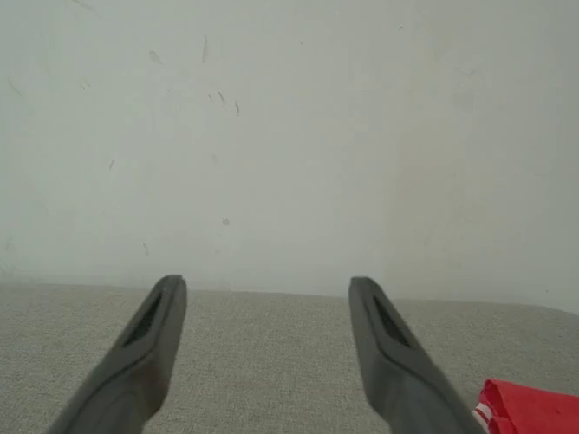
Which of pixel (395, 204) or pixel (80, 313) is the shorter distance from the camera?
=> Pixel (80, 313).
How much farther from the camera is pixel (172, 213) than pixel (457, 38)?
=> 11.7 centimeters.
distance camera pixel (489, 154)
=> 53.0 centimeters.
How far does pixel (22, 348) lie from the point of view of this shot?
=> 36.5 centimeters.
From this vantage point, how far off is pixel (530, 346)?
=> 40.4 centimeters.
